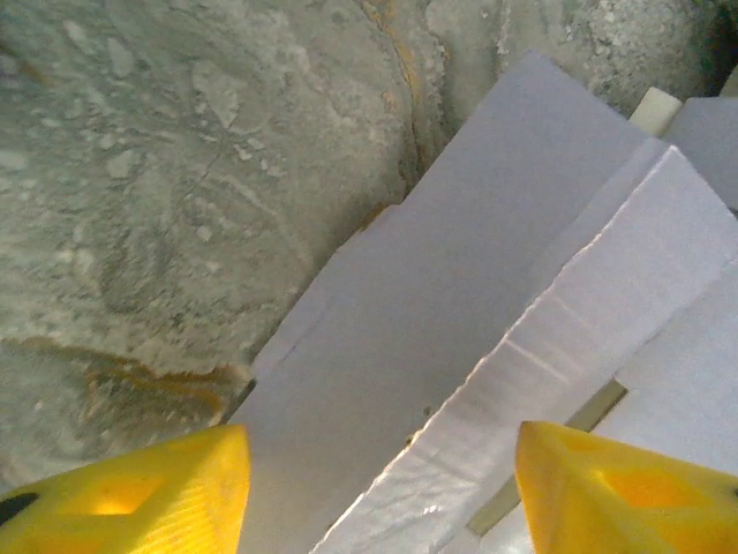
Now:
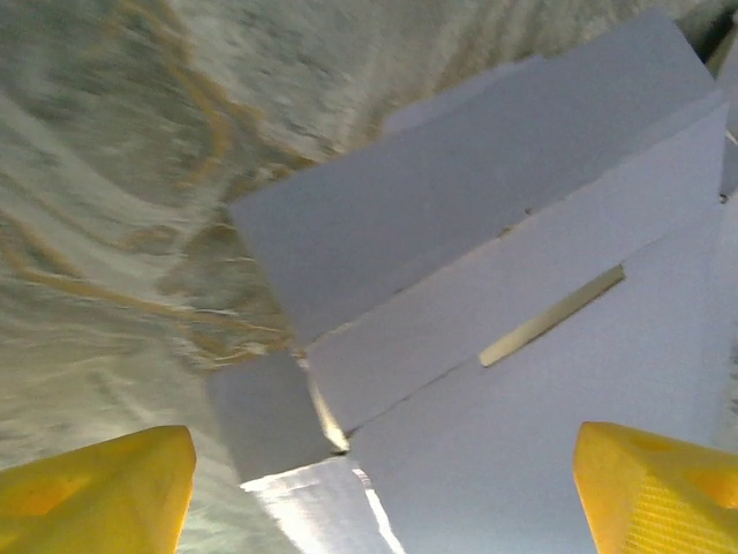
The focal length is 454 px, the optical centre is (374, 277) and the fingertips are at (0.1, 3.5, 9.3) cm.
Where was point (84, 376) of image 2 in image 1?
out of view
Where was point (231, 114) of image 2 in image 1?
[211, 380]
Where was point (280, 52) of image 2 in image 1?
[219, 319]
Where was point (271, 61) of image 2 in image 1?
[217, 329]
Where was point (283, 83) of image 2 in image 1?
[236, 335]
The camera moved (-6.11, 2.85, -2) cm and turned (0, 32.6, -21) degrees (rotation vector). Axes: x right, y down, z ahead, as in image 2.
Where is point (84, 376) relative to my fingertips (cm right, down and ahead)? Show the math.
In image 1: out of view, so can't triangulate
Estimated depth: about 9.0 cm
Right of the camera = (x - centre x) * depth / focal length = (84 - 374) * 9.0 / 454 = -5.7 cm
Down from the camera = (y - centre y) * depth / focal length = (376 - 277) * 9.0 / 454 = 2.0 cm
Offset = (right, down, depth) - fingertips = (-5.7, 2.0, 9.0) - (0.1, 3.5, 9.3) = (-5.8, -1.5, -0.3) cm
Between the fingers? no
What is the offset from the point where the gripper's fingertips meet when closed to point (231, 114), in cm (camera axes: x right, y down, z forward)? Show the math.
In image 1: (211, 380)
Lens distortion: small
Without the rotation = (211, 380) rotated by (0, -32.6, 21) degrees = (-260, 270)
Shift in x = -260 - 231 = -491 px
Pixels from centre = -260 - 374 = -634 px
Depth = (focal length * move right - pixels from centre * move ahead) / shift = (454 * (-6.11) - (-634) * (-2)) / (-491) = (-2773.94 - 1268) / (-491) = -4041.94 / (-491) = 8.2 cm
Right of the camera = (x - centre x) * depth / focal length = (231 - 374) * 8.2 / 454 = -2.6 cm
Down from the camera = (y - centre y) * depth / focal length = (114 - 277) * 8.2 / 454 = -2.9 cm
Offset = (right, down, depth) - fingertips = (-2.6, -2.9, 8.2) - (0.1, 3.5, 9.3) = (-2.7, -6.4, -1.1) cm
Between the fingers? no
